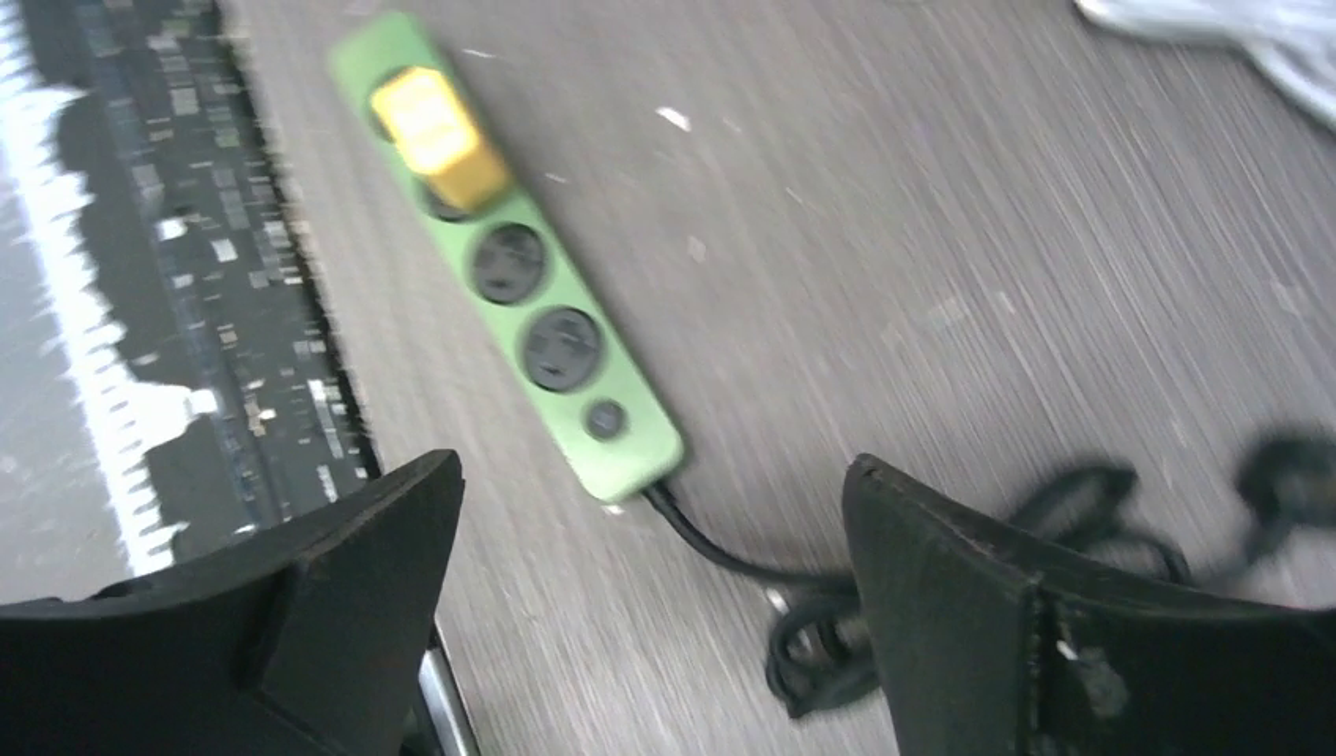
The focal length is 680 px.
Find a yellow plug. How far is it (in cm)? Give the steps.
Pixel: (448, 153)
Edge pixels: (406, 164), (471, 120)
Size in the image = √((471 - 406)² + (164 - 120)²) = 78 px
Actual size ≈ 2.9 cm
Distance = focal length × actual size / size in the image = 680 × 2.9 / 78 = 25.3 cm
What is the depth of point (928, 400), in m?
0.295
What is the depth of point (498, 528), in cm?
31.3
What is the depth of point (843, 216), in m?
0.307
